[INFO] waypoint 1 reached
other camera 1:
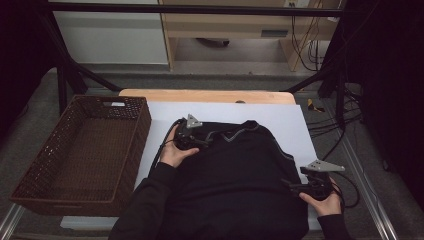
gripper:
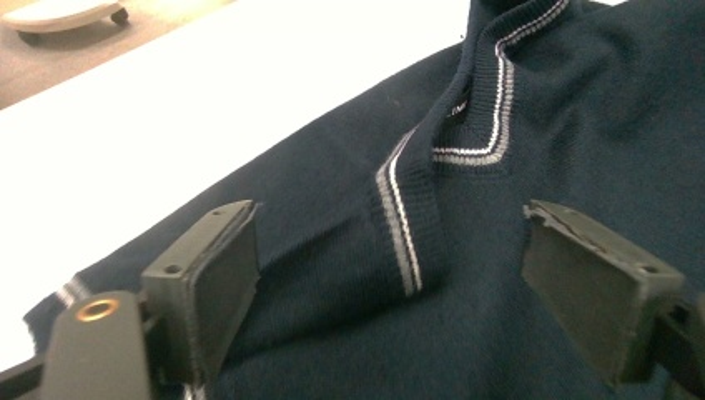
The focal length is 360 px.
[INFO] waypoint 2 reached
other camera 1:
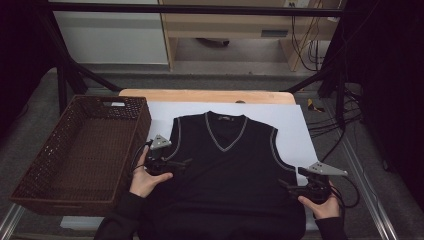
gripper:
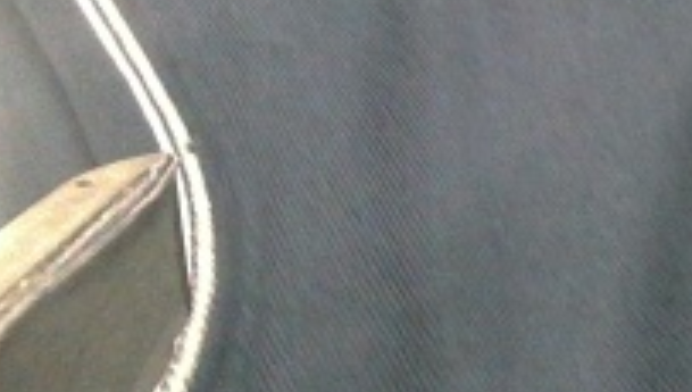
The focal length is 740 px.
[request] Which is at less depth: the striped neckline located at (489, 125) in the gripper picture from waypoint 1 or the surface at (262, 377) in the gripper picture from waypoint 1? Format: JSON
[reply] {"value": "surface at (262, 377) in the gripper picture from waypoint 1"}
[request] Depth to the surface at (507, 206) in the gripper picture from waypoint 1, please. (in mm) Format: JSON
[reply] {"value_mm": 176}
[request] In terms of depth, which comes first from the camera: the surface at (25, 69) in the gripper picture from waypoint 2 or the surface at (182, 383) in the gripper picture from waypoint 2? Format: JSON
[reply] {"value": "surface at (182, 383) in the gripper picture from waypoint 2"}
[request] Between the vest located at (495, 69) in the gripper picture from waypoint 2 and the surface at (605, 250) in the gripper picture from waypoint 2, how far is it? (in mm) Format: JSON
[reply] {"value_mm": 61}
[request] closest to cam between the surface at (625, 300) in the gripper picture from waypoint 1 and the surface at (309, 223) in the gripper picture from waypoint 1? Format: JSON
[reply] {"value": "surface at (625, 300) in the gripper picture from waypoint 1"}
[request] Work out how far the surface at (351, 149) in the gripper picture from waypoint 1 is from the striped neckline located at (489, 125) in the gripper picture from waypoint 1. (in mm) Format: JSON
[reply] {"value_mm": 78}
